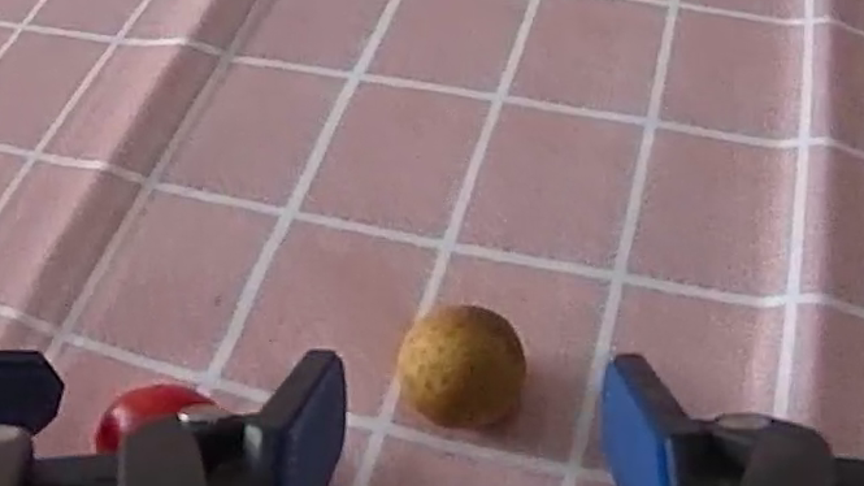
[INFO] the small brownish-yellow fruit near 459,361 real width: 1.0 inches
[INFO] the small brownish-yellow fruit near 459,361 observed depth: 7.1 inches
